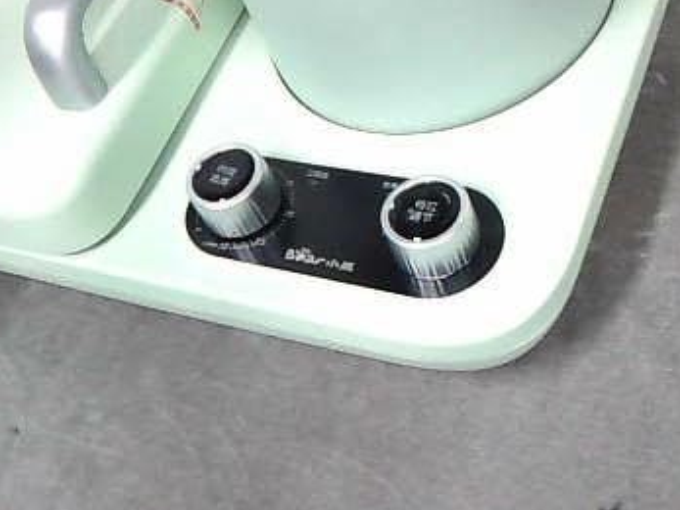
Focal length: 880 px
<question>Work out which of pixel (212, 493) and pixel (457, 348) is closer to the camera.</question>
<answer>I'd say pixel (457, 348).</answer>
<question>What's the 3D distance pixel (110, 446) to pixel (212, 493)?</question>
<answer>Looks like 5.7 centimeters.</answer>
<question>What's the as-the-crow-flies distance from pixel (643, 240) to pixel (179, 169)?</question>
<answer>It comes to 20.0 centimeters.</answer>
